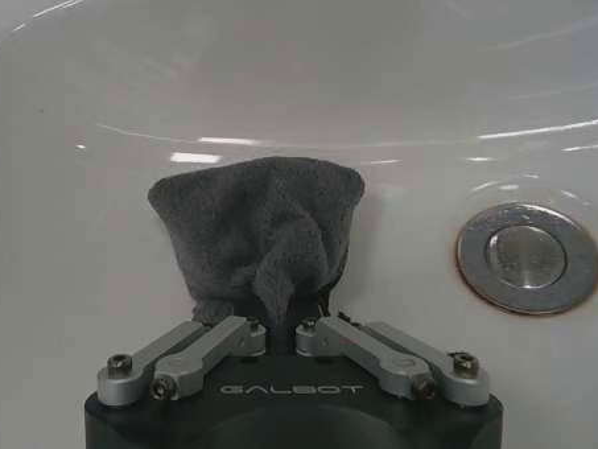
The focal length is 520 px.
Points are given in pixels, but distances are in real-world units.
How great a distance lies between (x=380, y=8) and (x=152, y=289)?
0.558 feet

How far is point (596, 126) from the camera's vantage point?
0.249 metres

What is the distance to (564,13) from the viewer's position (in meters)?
0.225

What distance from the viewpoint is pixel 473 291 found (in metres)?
0.241

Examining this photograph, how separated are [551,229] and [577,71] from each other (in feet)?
0.236

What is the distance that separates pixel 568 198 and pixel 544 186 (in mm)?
11

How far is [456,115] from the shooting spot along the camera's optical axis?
260 mm

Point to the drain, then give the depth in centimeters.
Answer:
[527, 258], 24.1 centimeters

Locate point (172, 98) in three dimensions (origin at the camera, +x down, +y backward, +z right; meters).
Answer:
(-0.067, -0.265, -0.067)

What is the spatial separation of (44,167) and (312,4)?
6.21 inches

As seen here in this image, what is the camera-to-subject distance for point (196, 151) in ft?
0.915

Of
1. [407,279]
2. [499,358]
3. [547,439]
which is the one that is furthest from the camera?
[407,279]

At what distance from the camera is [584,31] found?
0.228 m

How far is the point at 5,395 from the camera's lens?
8.75 inches

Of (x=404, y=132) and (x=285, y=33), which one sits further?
(x=404, y=132)

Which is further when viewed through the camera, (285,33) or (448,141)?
(448,141)

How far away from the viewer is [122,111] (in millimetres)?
266

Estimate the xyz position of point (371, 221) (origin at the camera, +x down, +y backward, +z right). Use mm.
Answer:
(-2, -264, 36)
